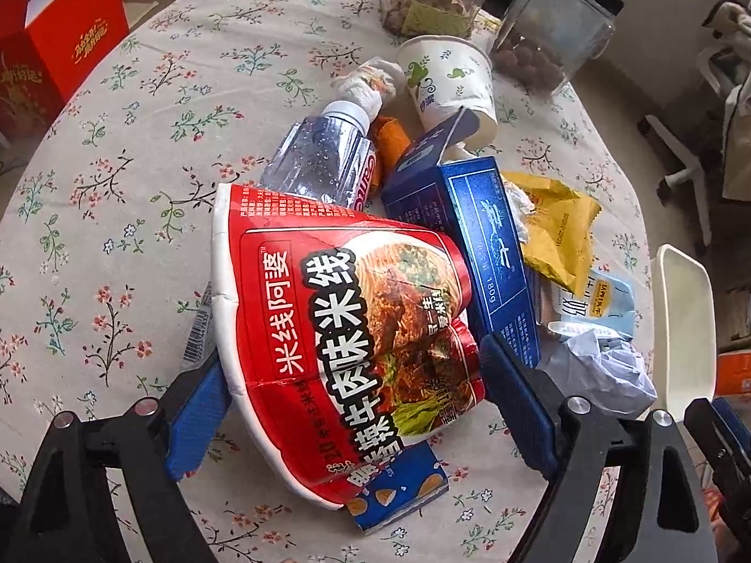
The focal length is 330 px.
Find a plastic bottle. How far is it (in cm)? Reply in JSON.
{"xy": [322, 161], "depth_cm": 15.8}
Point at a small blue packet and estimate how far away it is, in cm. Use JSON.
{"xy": [412, 478], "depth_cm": 14.3}
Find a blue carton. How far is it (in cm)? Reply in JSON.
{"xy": [460, 199], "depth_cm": 12.4}
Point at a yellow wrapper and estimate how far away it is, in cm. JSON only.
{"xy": [558, 248], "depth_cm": 18.1}
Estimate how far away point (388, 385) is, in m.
0.102
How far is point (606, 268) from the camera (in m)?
0.244
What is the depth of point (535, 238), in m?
0.186
